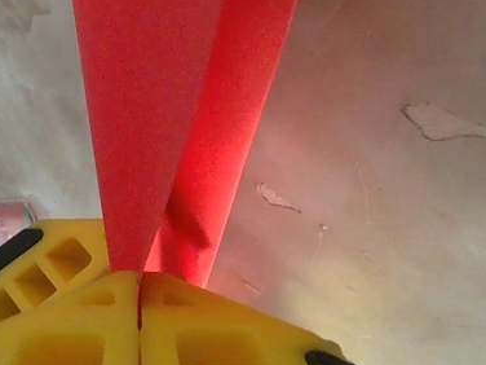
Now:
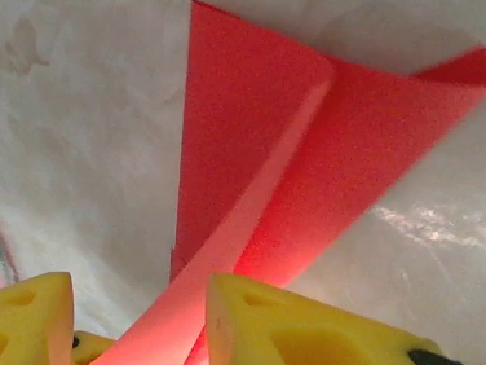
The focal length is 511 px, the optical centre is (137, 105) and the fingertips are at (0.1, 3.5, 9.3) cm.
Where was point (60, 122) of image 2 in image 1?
[74, 85]
